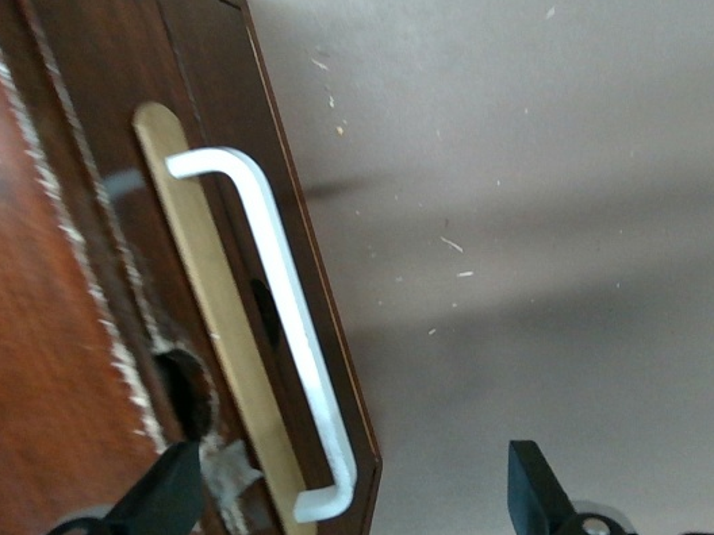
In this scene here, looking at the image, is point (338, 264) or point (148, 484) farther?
point (338, 264)

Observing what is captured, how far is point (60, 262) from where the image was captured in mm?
156

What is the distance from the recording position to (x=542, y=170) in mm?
322

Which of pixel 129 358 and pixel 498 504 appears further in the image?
pixel 498 504

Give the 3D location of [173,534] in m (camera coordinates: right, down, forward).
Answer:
(-0.047, 0.068, 0.137)

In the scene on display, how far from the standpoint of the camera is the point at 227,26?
291 mm

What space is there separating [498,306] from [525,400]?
0.248ft

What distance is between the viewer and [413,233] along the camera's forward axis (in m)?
0.348

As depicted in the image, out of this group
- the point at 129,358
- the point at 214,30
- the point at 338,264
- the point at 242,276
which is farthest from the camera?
the point at 338,264

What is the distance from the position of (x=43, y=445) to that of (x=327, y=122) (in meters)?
0.236

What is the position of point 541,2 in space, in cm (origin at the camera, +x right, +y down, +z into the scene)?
(10.7, -15.4, 29.4)

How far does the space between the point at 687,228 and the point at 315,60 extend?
256mm

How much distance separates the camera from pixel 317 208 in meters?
0.355

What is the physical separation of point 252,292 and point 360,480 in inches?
7.05

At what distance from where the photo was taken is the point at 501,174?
327 mm

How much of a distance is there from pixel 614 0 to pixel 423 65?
11.3 centimetres

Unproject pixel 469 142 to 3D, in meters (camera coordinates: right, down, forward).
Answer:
(0.071, -0.079, 0.325)

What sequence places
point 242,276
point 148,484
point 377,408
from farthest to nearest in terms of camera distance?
1. point 377,408
2. point 242,276
3. point 148,484

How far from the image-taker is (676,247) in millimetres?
320

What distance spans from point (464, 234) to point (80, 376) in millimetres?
242

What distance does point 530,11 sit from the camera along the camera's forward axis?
29.7 cm

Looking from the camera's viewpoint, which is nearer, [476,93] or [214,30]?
[214,30]

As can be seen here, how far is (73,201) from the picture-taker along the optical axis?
154mm
